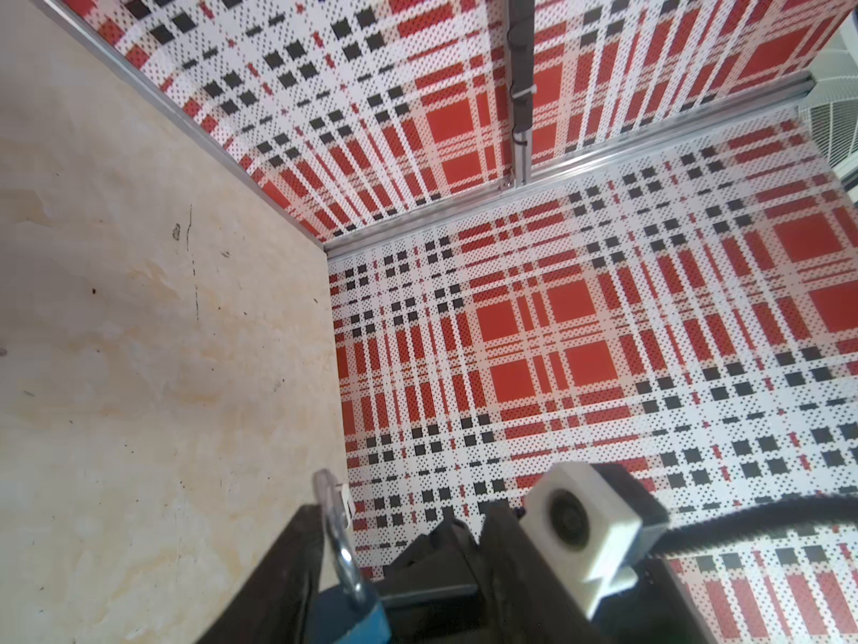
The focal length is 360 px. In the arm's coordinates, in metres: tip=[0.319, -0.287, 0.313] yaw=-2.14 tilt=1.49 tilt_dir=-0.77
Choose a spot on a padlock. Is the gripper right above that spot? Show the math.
Padlock: at (348, 607)
Where the gripper would land: left of the image
Error right in the image: about 0.027 m
Error up in the image: about -0.007 m
Image right, in the arm's axes = (cos(yaw), sin(yaw)) = (cos(-2.14), sin(-2.14)) = (-0.539, -0.842)
Image up, in the arm's axes = (-sin(yaw), cos(yaw)) = (0.842, -0.539)
Move = error right * image right + error up * image up = 0.027 * (-0.539, -0.842) + (-0.007) * (0.842, -0.539) = (-0.020, -0.019) m
New position = tip + move = (0.319, -0.287) + (-0.020, -0.019) = (0.299, -0.306) m
Distance to move = sqrt((-0.020)^2 + (-0.019)^2) = 0.028 m
Lined up (within 0.02 m)? 0.028 >= 0.02, so no
